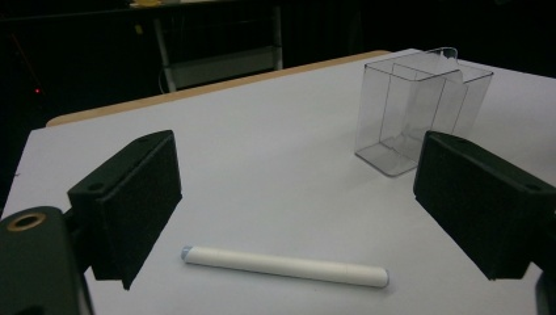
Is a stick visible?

yep

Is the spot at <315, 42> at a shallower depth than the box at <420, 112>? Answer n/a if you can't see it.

nope

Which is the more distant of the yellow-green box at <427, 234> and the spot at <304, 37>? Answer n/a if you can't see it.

n/a

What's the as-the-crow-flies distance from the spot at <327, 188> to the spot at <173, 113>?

29.0 centimeters

